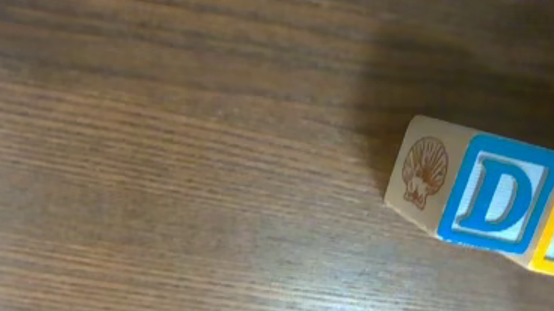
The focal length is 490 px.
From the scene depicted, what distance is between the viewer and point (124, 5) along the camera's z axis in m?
0.130

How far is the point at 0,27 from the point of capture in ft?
0.405

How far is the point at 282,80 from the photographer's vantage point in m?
0.146

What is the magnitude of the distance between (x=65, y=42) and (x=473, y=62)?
12.2cm

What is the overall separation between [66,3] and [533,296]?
0.615 feet

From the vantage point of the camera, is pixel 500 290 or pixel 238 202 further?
pixel 500 290

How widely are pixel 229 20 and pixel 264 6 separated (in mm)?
11

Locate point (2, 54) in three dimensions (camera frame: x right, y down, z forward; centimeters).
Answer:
(-7.4, -2.7, 12.5)

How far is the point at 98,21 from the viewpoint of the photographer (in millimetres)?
129

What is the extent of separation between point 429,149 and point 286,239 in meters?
0.051

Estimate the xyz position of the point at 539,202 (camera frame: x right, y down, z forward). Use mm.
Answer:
(71, 13, 141)

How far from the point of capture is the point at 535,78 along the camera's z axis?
167 mm

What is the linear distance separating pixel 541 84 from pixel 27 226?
0.167 m

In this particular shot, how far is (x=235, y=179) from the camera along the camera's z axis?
0.149 meters

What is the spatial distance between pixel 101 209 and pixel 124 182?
1.1cm

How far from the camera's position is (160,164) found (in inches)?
5.60

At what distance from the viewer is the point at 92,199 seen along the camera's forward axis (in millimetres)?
139

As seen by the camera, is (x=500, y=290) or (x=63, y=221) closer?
(x=63, y=221)

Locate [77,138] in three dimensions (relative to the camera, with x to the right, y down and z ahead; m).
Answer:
(-0.057, -0.005, 0.135)

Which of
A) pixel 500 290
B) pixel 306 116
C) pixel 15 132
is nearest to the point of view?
pixel 15 132

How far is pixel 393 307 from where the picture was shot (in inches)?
6.87

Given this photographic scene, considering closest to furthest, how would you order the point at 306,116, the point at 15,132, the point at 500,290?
the point at 15,132
the point at 306,116
the point at 500,290
